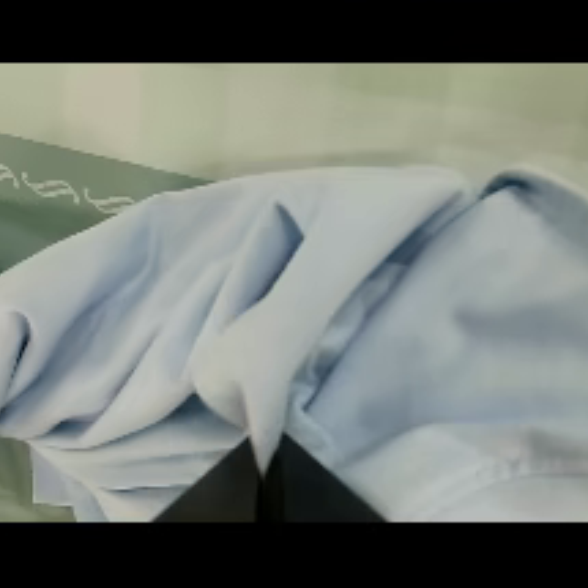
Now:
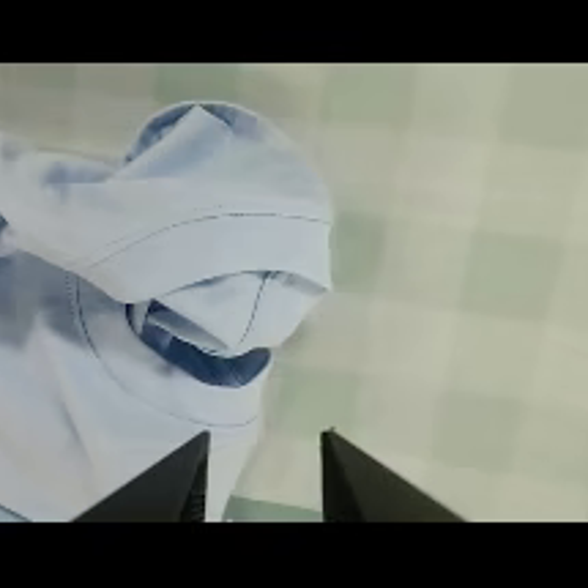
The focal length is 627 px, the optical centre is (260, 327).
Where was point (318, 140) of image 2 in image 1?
out of view
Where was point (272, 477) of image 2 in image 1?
out of view
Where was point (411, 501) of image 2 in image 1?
on the gripper
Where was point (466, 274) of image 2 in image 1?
out of view
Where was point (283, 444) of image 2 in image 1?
out of view
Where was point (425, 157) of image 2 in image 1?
out of view
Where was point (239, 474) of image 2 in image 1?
out of view
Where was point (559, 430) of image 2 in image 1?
out of view
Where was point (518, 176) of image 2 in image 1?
out of view
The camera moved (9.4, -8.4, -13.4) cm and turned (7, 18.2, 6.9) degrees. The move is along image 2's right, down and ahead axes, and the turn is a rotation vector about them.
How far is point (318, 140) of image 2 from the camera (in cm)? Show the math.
In image 1: out of view, so can't triangulate
Depth by eye ≈ 30.1 cm
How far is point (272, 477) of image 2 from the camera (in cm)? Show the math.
In image 1: out of view, so can't triangulate
Depth by eye ≈ 34.4 cm
